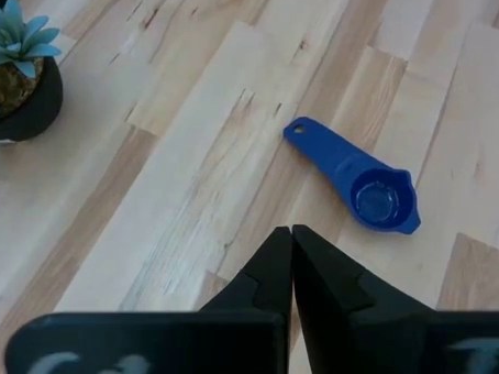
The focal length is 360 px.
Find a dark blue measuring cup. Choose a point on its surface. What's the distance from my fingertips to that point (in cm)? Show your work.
Where the fingertips would meet: pixel (290, 242), depth ≈ 11.0 cm
Dark blue measuring cup: pixel (375, 188), depth ≈ 29.4 cm
Forward = object depth − fingertip depth = 29.4 − 11.0 = 18.4 cm
Right of the fingertips ≈ 8.7 cm
Down from the fingertips ≈ -1.2 cm
Straight-line distance = √(forward² + right² + down²) = √(18.4² + 8.7² + (-1.2)²) = 20.4 cm
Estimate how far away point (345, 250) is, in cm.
28.8
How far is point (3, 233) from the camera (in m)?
0.289
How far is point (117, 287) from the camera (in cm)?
27.6
